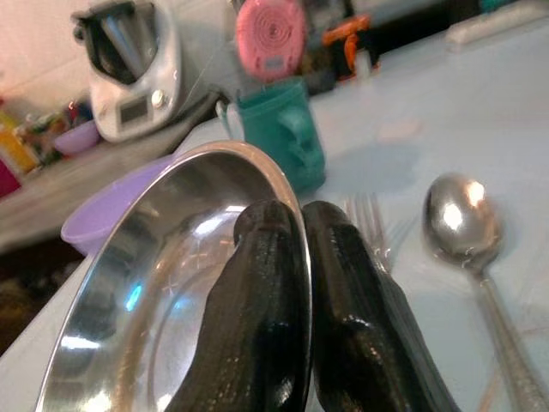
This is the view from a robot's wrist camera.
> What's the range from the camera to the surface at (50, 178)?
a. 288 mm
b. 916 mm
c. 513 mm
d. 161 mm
b
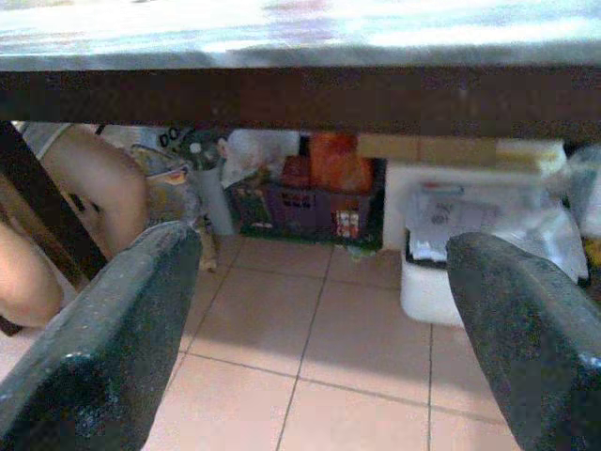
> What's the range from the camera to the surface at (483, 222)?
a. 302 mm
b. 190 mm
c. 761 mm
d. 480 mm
c
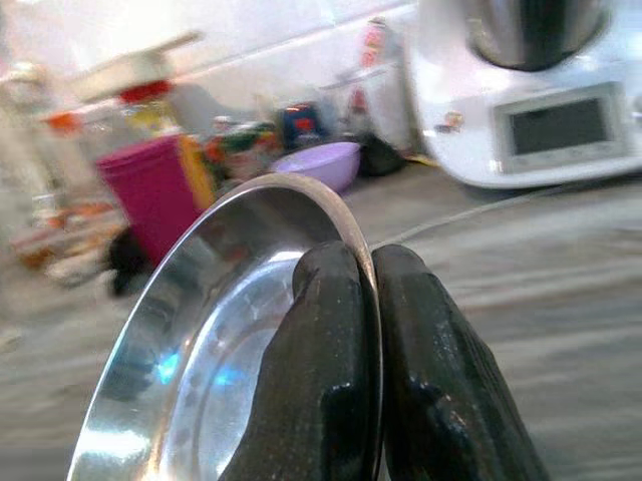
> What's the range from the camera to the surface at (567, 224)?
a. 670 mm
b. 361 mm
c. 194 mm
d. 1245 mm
b
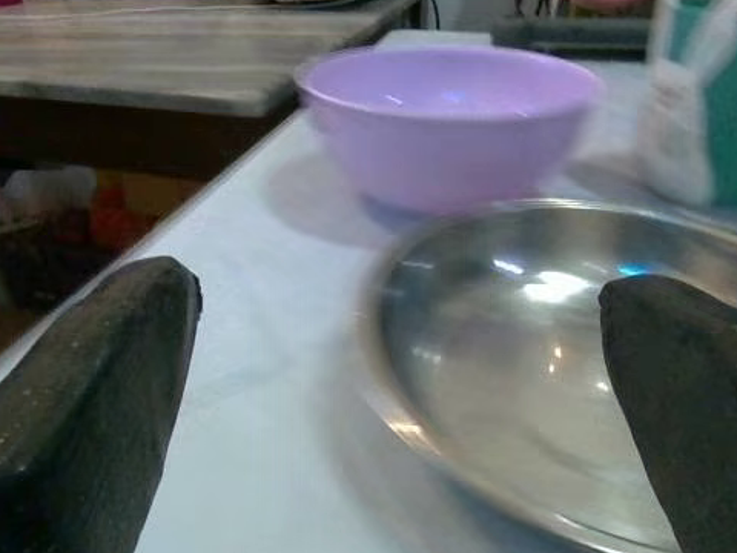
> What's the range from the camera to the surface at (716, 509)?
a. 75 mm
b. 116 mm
a
